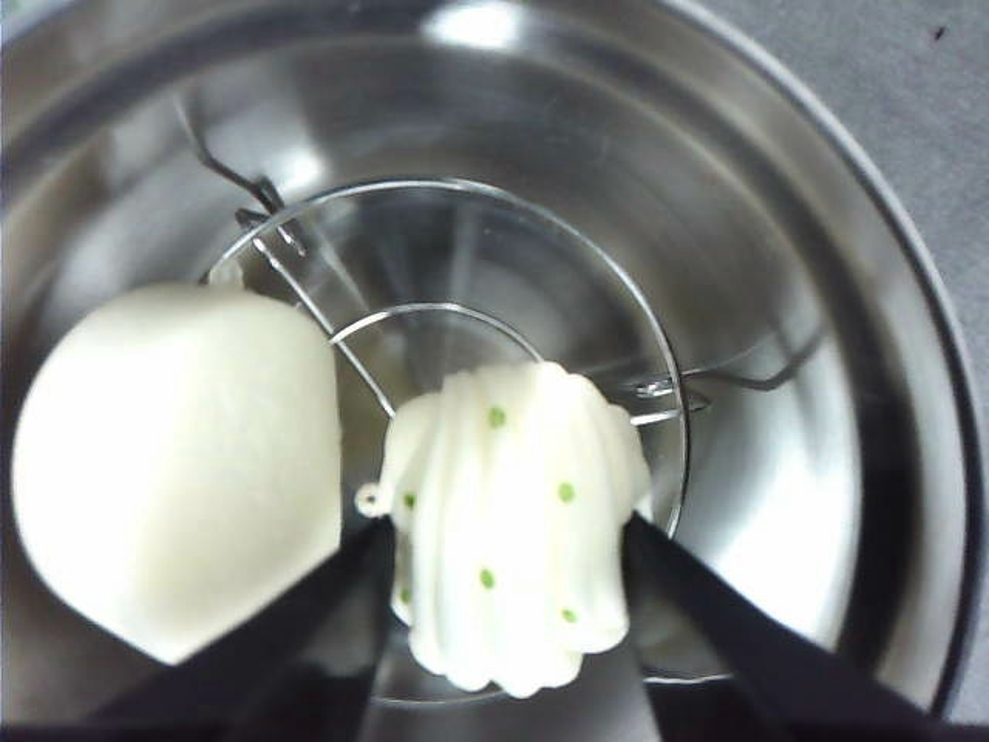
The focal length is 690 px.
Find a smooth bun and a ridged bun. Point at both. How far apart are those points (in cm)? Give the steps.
Smooth bun: pixel (172, 464), depth ≈ 10.7 cm
Ridged bun: pixel (519, 526), depth ≈ 10.9 cm
Offset across the image ≈ 5.4 cm
Depth offset = 10.9 − 10.7 = 0.2 cm
Straight-line distance = √(offset across the image² + depth offset²) = √(5.4² + 0.2²) = 5.4 cm
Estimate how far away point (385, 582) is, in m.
0.111
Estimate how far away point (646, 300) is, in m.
0.224
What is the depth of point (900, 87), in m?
0.217
